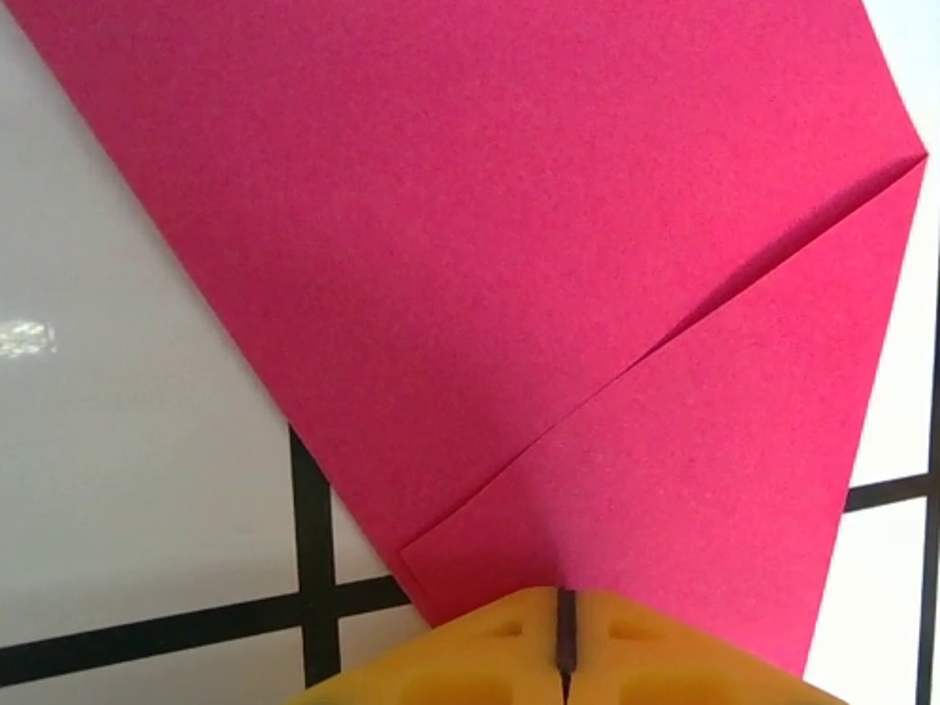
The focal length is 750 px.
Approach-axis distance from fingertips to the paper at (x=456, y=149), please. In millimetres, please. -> It's 16 millimetres.
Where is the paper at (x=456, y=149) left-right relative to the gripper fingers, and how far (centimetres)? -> Should be 1.3 centimetres left.
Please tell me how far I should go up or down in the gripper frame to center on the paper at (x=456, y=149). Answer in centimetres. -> You'd move 5.6 centimetres up.
